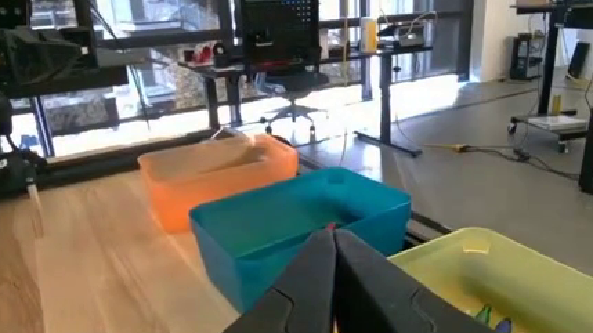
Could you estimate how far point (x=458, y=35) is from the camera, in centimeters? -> 540.0 centimeters.
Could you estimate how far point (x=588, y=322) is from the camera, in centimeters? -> 29.9 centimeters.
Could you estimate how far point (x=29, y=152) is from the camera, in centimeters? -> 69.4 centimeters.
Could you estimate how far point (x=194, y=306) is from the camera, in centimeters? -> 38.8 centimeters.
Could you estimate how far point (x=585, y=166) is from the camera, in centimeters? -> 264.7 centimeters.
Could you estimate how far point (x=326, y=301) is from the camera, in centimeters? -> 6.9 centimeters.
